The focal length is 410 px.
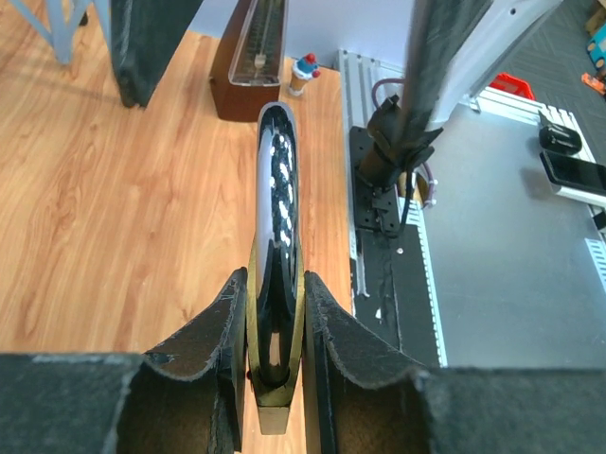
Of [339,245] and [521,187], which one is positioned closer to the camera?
[339,245]

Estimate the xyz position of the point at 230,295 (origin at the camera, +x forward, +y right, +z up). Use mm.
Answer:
(115, -21, -19)

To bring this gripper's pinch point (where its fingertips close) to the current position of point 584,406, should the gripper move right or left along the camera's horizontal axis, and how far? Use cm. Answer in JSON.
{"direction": "right", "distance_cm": 3.2}

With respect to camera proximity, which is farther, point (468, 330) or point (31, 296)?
point (468, 330)

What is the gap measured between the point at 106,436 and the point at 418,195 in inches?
26.75

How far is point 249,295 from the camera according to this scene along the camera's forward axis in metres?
0.12

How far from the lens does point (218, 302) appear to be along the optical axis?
10.8 cm

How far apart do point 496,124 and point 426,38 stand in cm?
86.4

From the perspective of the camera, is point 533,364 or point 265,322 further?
point 533,364

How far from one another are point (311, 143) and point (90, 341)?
1.395ft

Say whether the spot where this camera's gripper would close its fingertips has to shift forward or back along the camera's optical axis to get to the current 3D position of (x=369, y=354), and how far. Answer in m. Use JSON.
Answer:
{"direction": "back", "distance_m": 0.070}

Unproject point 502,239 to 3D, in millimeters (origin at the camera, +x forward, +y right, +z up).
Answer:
(687, 326, -21)

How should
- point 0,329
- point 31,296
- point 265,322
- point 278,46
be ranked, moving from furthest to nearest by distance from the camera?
point 278,46 > point 31,296 > point 0,329 > point 265,322

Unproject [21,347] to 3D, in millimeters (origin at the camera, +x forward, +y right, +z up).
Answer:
(384, -278, -119)

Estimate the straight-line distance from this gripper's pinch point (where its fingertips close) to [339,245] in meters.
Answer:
0.43

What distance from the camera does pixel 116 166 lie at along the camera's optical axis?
522mm

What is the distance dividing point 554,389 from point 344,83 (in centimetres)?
78.7

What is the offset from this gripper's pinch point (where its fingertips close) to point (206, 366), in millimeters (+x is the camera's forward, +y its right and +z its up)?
(-82, -6, -4)

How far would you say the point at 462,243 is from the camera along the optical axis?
0.65m

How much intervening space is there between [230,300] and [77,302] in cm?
38.9

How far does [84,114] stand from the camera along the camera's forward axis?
547 mm

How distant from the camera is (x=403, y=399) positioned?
0.04 metres

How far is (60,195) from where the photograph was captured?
0.48m

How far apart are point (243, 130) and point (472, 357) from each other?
0.46 metres

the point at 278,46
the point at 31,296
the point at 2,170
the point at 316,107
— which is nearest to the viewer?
the point at 31,296

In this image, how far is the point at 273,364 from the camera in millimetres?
116

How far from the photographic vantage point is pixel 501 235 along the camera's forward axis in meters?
0.69
